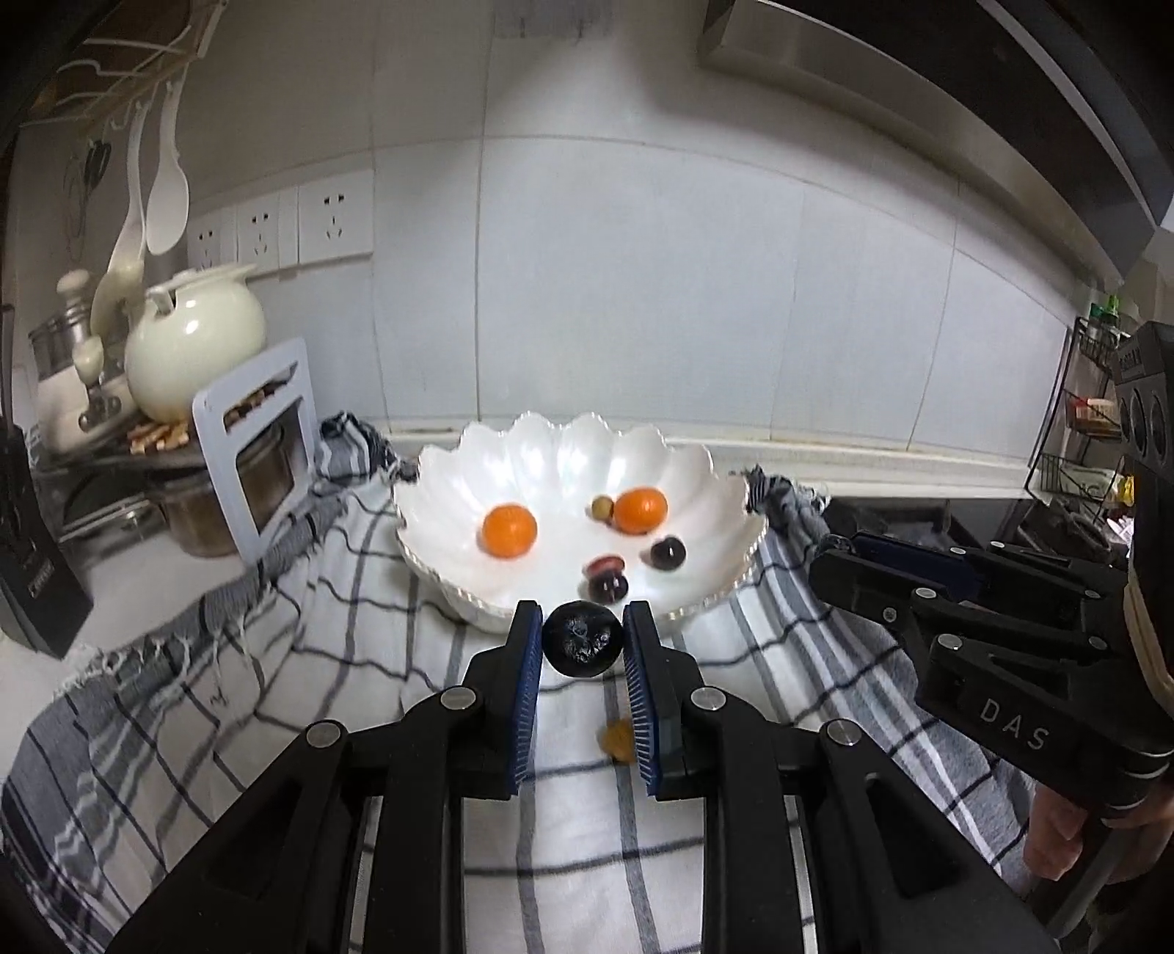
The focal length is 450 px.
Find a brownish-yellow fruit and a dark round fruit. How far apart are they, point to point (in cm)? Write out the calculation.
Brownish-yellow fruit: at (614, 738), depth ≈ 22.3 cm
Dark round fruit: at (582, 644), depth ≈ 11.6 cm
Gap across the image ≈ 9.5 cm
Depth gap = 22.3 − 11.6 = 10.7 cm
Total distance = √(gap across the image² + depth gap²) = √(9.5² + 10.7²) = 14.3 cm
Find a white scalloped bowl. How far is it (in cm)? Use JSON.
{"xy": [469, 505], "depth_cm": 38.9}
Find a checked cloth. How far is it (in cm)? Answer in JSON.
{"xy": [293, 660], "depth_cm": 25.3}
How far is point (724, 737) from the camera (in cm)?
6.4
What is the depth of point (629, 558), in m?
0.371
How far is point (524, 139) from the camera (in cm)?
32.1
